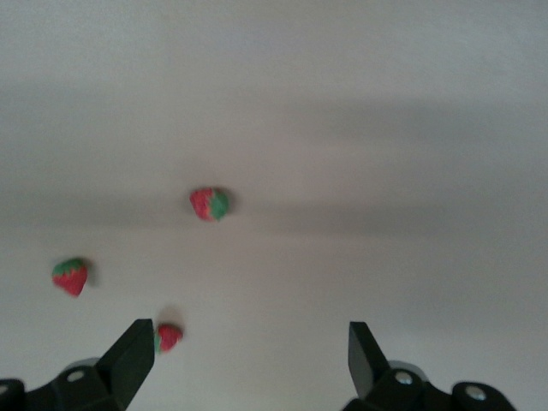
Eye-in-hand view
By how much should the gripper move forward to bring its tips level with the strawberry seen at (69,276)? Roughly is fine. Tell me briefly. About 7 inches, forward only.
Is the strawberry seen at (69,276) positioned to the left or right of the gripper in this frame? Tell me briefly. The answer is left.
